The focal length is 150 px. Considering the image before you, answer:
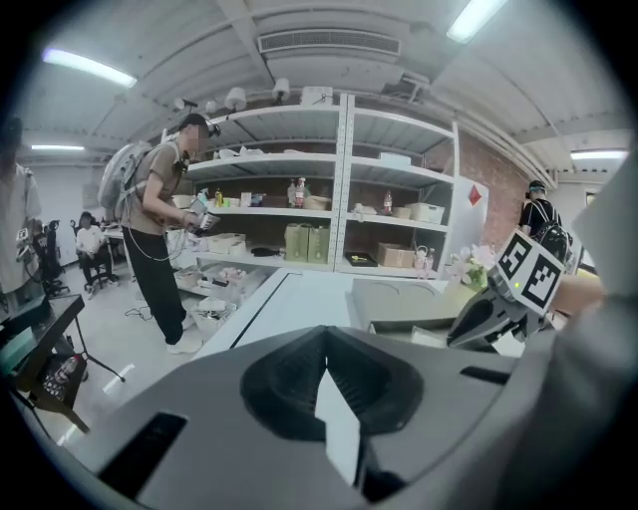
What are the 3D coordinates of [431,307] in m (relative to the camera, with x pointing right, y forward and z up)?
(0.238, 0.277, -0.115)

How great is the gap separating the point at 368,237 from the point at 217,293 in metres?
1.677

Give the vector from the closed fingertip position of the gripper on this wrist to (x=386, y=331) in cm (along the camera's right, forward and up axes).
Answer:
(11.4, 14.4, -9.2)

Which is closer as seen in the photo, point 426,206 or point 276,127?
point 426,206

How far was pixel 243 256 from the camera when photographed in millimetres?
1240

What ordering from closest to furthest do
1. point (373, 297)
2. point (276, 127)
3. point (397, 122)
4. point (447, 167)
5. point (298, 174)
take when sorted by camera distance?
1. point (373, 297)
2. point (397, 122)
3. point (447, 167)
4. point (276, 127)
5. point (298, 174)

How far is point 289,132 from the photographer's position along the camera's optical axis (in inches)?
51.56

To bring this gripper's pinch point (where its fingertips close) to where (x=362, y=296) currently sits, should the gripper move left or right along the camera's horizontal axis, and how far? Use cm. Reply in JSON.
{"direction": "right", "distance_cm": 8.2}

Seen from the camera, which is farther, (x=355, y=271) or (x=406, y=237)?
(x=406, y=237)

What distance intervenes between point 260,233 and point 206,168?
93.0 cm

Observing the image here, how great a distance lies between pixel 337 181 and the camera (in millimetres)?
1026

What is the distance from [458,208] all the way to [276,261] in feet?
5.465

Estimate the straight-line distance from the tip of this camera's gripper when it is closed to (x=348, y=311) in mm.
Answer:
258

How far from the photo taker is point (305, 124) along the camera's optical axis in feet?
3.696

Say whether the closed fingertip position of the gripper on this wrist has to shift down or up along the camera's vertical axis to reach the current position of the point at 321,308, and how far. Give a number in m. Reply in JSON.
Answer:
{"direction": "down", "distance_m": 0.077}

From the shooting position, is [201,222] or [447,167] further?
[447,167]

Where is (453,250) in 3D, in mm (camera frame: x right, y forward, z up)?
(1246, 1168, 38)

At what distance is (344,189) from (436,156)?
1345 millimetres

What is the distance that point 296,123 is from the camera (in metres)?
1.108

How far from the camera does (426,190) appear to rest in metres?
1.418

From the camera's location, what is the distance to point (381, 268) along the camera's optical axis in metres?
1.203

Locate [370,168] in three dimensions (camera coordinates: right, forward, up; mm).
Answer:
(392, 1092, 694)

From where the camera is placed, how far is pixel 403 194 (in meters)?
1.611

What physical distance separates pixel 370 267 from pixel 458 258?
0.870 metres

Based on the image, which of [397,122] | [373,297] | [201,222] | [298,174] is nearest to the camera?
[373,297]

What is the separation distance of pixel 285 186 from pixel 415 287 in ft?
5.523

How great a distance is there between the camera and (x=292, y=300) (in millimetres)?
374
